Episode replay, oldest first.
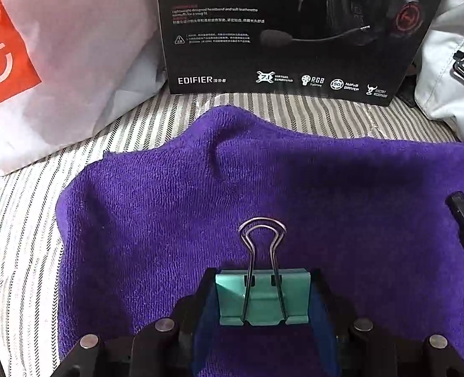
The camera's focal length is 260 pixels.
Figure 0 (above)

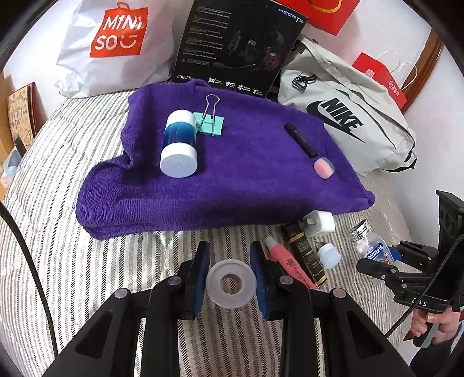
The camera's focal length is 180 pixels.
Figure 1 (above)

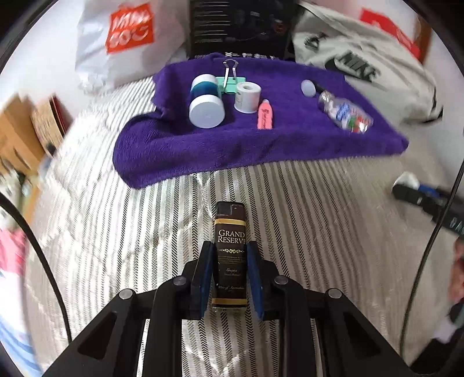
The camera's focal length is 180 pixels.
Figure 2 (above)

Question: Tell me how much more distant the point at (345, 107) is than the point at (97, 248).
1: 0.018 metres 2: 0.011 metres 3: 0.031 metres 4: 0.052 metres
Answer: 4: 0.052 metres

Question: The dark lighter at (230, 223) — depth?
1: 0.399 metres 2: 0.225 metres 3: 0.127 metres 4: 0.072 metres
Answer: 3: 0.127 metres

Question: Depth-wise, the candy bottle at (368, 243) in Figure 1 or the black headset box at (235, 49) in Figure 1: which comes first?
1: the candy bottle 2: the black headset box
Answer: 1: the candy bottle

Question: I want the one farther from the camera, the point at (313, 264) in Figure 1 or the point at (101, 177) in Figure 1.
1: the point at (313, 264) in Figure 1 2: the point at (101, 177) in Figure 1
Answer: 1: the point at (313, 264) in Figure 1

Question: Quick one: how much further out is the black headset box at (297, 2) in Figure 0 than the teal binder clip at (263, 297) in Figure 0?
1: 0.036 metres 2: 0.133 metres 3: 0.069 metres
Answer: 1: 0.036 metres

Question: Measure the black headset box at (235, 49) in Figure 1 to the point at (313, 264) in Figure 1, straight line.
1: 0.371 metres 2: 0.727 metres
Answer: 1: 0.371 metres

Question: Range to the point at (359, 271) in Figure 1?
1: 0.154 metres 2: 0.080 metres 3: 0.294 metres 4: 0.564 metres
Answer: 1: 0.154 metres

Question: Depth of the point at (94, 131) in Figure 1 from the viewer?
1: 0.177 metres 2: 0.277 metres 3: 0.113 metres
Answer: 1: 0.177 metres

